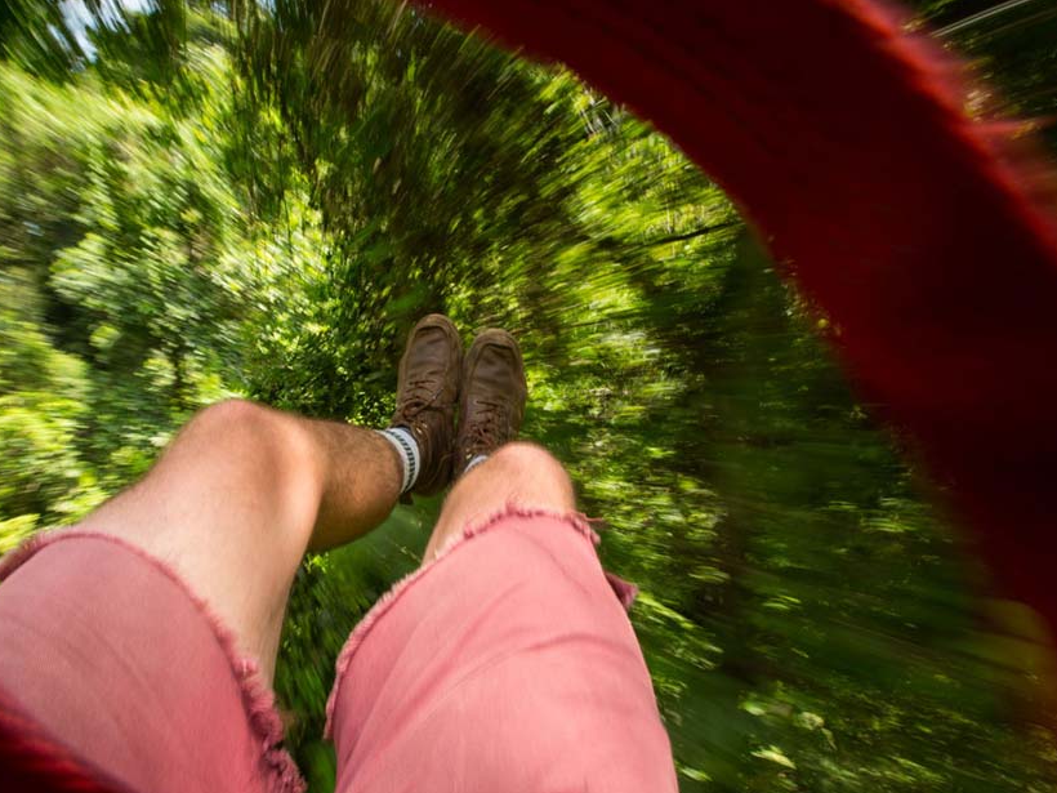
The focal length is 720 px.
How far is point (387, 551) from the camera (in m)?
0.95
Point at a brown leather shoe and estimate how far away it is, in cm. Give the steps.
Location: (431, 397)
Edges: (428, 494), (431, 315)
Apparent size = √((431 - 428)² + (494 - 315)²) = 179 px
True size ≈ 26.0 cm
Depth = focal length × true size / apparent size = 720 × 26.0 / 179 = 104.6 cm
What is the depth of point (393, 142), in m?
0.89
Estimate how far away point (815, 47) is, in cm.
31.7
